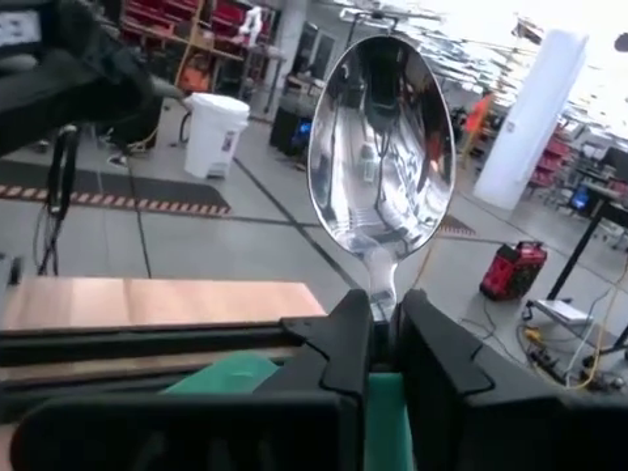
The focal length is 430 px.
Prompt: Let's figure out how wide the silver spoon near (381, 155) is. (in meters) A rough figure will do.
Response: Something like 0.04 m.

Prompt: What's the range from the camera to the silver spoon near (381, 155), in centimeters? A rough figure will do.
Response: The depth is 12 cm.

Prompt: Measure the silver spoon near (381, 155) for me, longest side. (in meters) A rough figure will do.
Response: Approximately 0.07 m.

